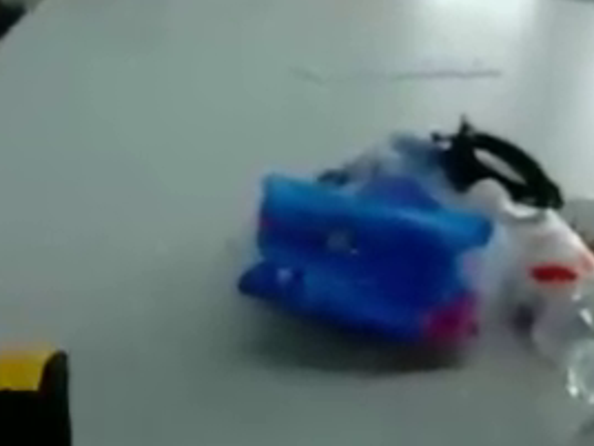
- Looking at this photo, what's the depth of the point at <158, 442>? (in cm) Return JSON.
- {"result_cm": 20}
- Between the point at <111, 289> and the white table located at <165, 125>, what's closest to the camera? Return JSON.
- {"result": "point at <111, 289>"}
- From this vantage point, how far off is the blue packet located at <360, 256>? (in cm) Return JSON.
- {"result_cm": 25}
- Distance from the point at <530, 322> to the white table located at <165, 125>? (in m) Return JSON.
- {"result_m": 0.35}
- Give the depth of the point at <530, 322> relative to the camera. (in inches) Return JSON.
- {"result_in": 10}
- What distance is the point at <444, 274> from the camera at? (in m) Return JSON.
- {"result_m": 0.25}
